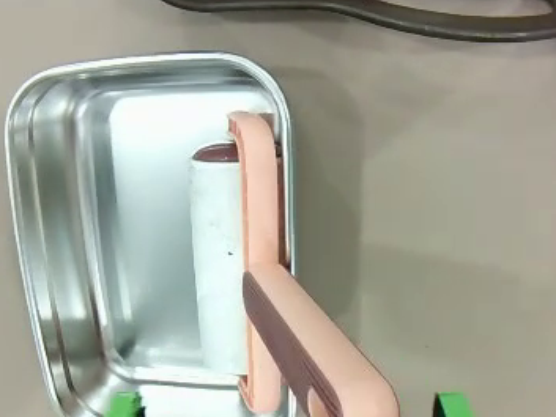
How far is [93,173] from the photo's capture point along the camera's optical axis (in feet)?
0.952

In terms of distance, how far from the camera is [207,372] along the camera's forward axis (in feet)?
1.004

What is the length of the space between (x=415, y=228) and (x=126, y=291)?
6.24 inches

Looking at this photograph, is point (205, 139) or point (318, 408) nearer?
point (318, 408)

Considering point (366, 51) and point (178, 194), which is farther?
point (178, 194)

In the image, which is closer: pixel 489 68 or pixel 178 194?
pixel 489 68

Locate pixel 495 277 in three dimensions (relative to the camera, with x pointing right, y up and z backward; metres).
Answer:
(0.111, -0.034, -0.276)

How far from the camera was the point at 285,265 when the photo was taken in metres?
0.236

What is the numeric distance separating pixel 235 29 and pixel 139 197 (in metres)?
0.099

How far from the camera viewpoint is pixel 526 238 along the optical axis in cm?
26.9

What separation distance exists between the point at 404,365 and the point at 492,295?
61 mm

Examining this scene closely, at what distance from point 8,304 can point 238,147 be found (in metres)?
0.194

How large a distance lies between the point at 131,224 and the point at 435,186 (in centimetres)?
15.7

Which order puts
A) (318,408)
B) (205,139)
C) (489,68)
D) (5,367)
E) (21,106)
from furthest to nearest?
(5,367)
(205,139)
(489,68)
(21,106)
(318,408)

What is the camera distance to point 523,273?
10.78 inches

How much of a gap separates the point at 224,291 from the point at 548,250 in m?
0.164

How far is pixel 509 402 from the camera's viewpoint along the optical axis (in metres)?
0.292

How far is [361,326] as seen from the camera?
0.293 metres

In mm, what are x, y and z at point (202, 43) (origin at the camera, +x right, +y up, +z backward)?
(-37, 81, -269)

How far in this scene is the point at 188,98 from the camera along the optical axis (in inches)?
10.83

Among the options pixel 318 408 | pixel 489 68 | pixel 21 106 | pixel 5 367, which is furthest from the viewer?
pixel 5 367

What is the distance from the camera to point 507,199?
0.874 feet

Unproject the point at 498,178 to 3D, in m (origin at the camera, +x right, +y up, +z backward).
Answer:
(0.107, 0.016, -0.265)
